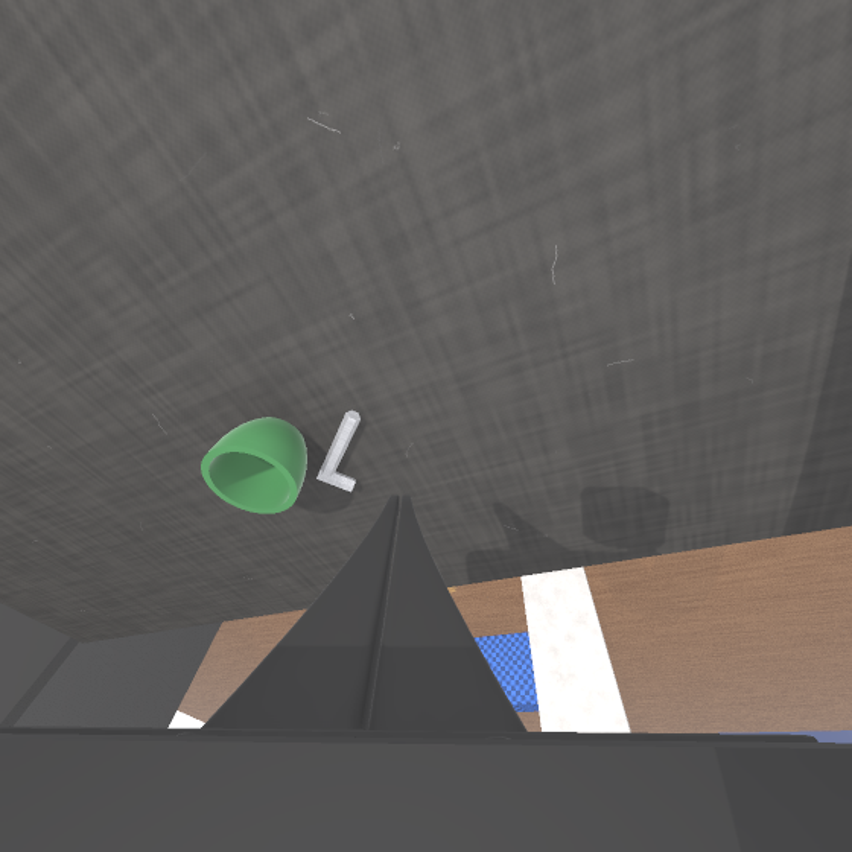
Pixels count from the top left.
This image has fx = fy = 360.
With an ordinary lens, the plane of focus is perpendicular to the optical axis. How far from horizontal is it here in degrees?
37
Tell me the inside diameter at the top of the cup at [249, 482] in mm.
42
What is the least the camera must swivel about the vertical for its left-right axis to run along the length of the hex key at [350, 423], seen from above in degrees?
64
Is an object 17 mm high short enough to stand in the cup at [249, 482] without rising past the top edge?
yes
